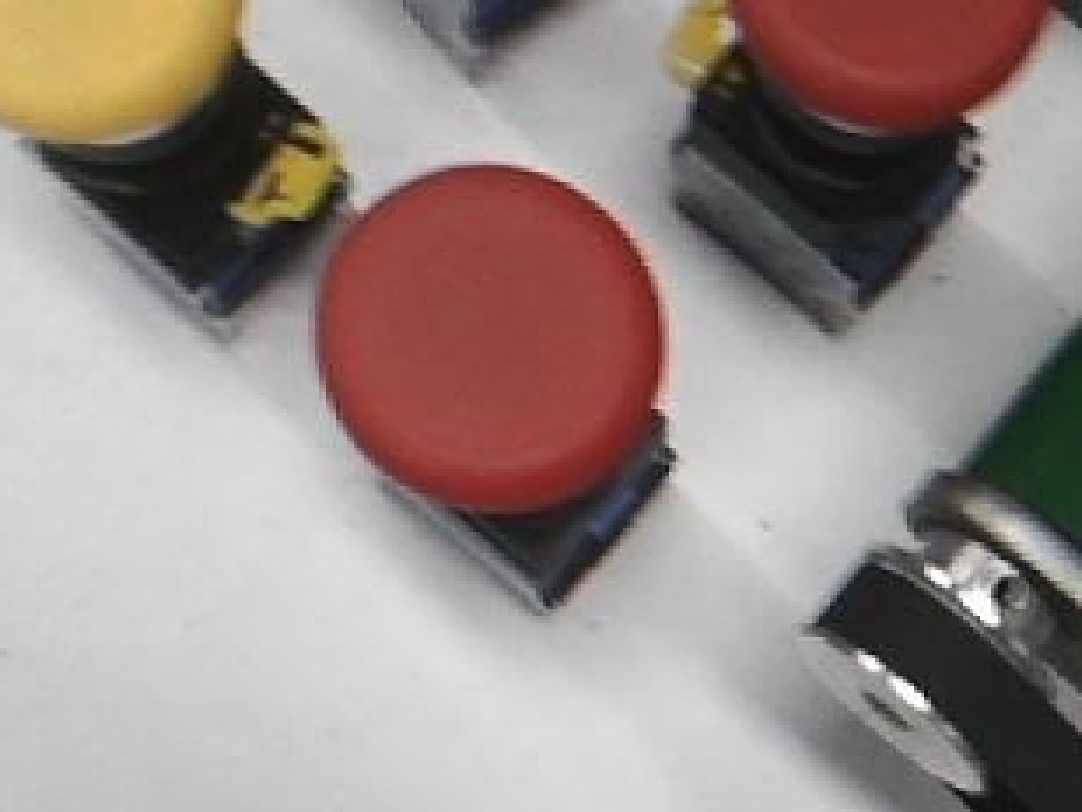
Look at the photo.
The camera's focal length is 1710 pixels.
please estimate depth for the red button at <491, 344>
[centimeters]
18.6 centimeters
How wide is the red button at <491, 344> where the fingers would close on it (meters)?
0.037 meters
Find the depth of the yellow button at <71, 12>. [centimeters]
18.7 centimeters
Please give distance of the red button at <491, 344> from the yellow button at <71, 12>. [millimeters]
58 millimeters
